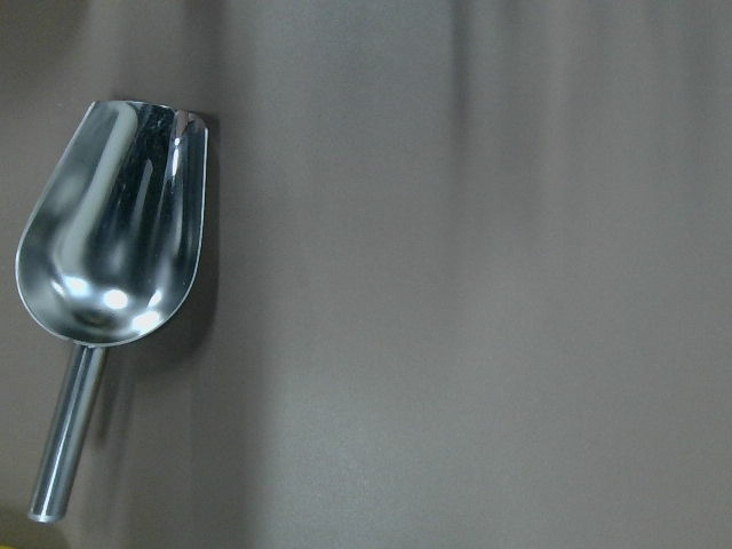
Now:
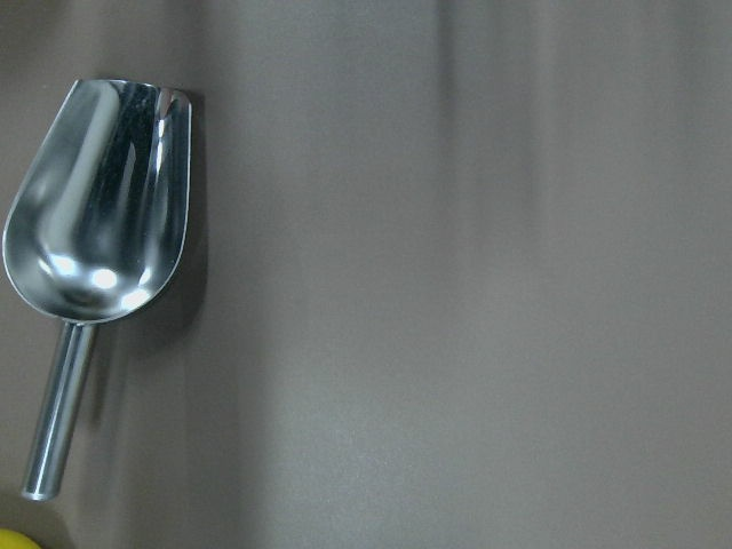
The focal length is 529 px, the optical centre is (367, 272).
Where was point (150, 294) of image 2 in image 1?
[161, 316]
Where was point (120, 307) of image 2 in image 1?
[131, 328]
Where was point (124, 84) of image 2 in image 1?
[141, 105]
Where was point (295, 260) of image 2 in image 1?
[306, 282]
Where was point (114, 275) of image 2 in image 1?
[126, 295]
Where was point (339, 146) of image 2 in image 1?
[352, 171]
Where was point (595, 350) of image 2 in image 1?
[602, 379]
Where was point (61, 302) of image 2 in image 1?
[72, 323]
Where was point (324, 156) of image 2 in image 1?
[337, 180]
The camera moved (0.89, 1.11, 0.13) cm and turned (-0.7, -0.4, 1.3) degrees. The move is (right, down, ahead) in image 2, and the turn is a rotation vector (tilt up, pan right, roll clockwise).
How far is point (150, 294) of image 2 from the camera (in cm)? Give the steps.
In image 1: (161, 316)
Lens distortion: small
Corrected for the turn = (161, 316) rotated by (0.7, 0.4, -1.3) degrees = (166, 314)
Disparity in y = 314 - 294 = 20 px
Pixels from centre = 314 - 272 = 42 px
Depth = (focal length × move down - pixels from centre × move ahead) / disparity = (529 × 1.11 - 42 × 0.13) / 20 = (587.19 - 5.46) / 20 = 581.73 / 20 = 29.1 cm
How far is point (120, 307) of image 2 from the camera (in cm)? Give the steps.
In image 1: (131, 328)
Lens distortion: small
Corrected for the turn = (131, 328) rotated by (0.7, 0.4, -1.3) degrees = (137, 327)
Disparity in y = 327 - 307 = 20 px
Pixels from centre = 327 - 272 = 55 px
Depth = (focal length × move down - pixels from centre × move ahead) / disparity = (529 × 1.11 - 55 × 0.13) / 20 = (587.19 - 7.15) / 20 = 580.04 / 20 = 29.0 cm
